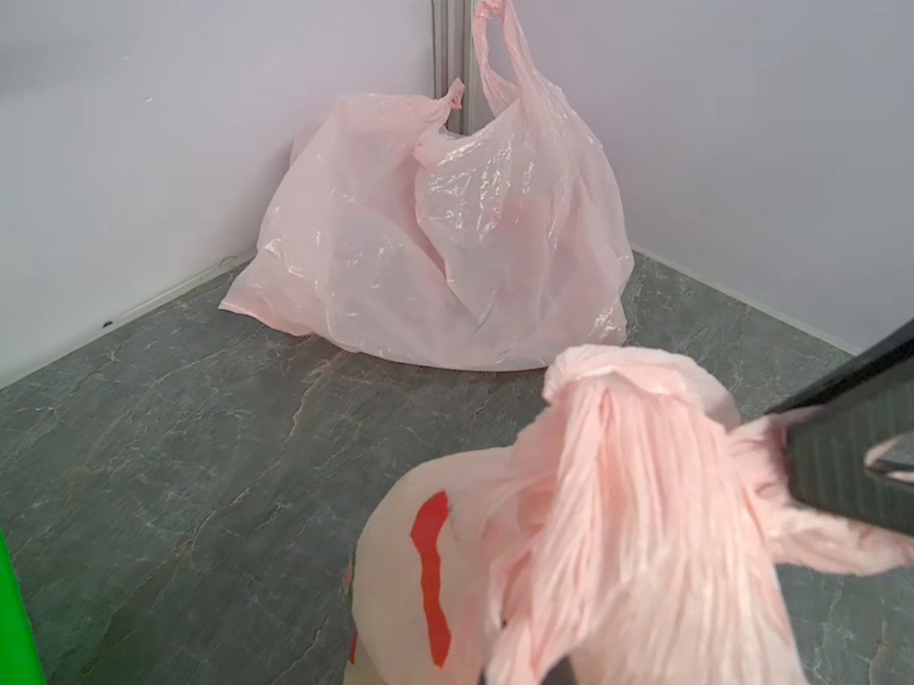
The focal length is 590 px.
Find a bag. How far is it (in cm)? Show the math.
Location: (442, 249)
Edge pixels: (333, 107), (521, 369)
Size in pixels = sqrt((521 - 333)**2 + (369 - 107)**2) = 322 px
Actual size ~ 24.7 cm
Depth = focal length * actual size / size in pixels = 590 * 24.7 / 322 = 45.3 cm
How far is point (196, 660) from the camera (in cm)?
31.0
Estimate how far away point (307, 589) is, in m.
0.341
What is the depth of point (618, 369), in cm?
11.5
